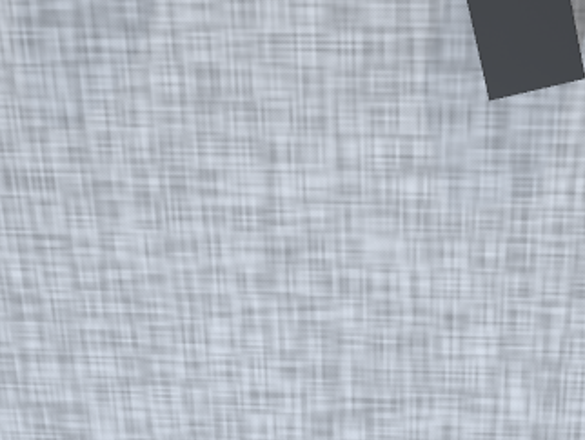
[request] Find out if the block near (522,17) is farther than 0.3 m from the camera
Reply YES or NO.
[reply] NO
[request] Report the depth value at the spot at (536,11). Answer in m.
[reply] ~0.203 m
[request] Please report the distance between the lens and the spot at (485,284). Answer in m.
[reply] ~0.248 m
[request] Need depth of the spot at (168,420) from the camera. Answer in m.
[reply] ~0.279 m
